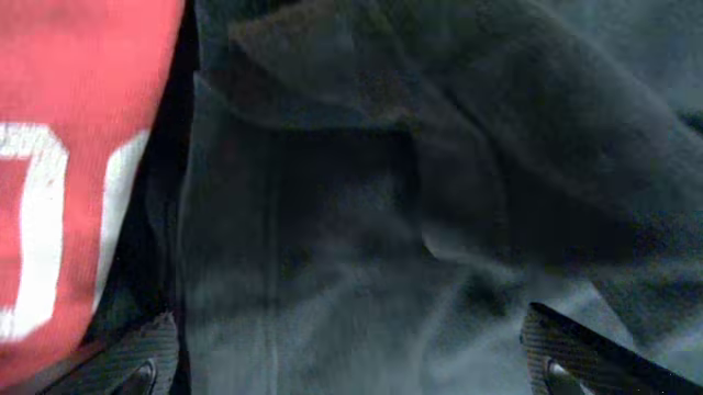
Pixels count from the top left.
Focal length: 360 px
(1) alignment move for the dark cloth @ x=363, y=219 (centimeters)?
Solution: 0.4 to the right, then 2.6 up
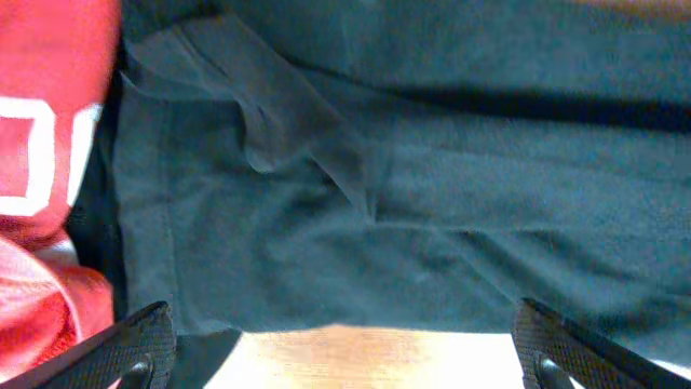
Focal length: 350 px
(2) alignment move for the dark cloth @ x=410, y=185 (centimeters)?
Solution: 2.8 to the right, then 1.0 up
